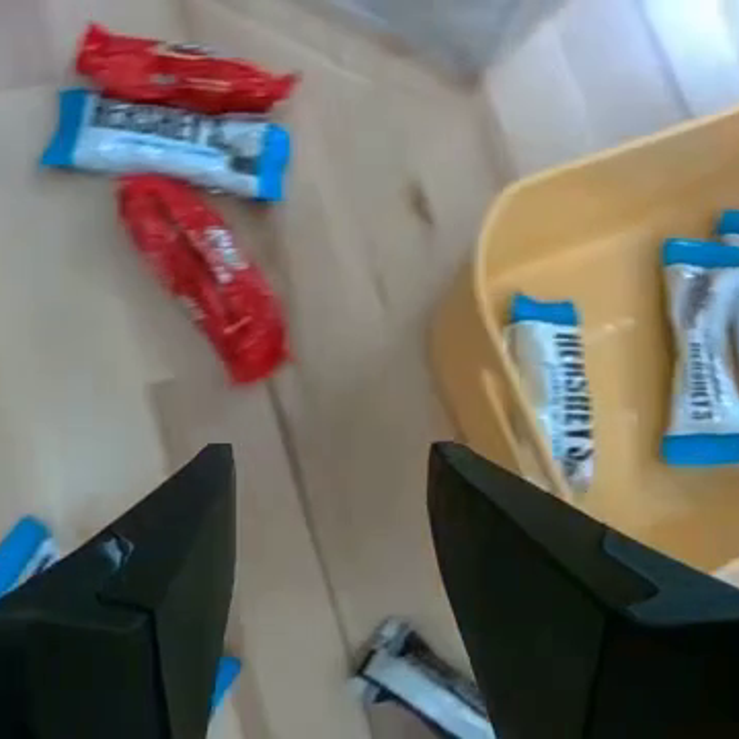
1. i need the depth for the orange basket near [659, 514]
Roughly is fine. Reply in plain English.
Seen from the camera, the orange basket near [659, 514] lies at a depth of 26 centimetres.
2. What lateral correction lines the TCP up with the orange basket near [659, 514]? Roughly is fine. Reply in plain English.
Measured sideways from the fingers, the position of the orange basket near [659, 514] is 14 centimetres right.
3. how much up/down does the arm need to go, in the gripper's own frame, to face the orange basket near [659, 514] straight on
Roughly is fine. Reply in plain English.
To bring the jaws onto the orange basket near [659, 514] vertically in the wrist view, the gripper should travel 9 centimetres down.
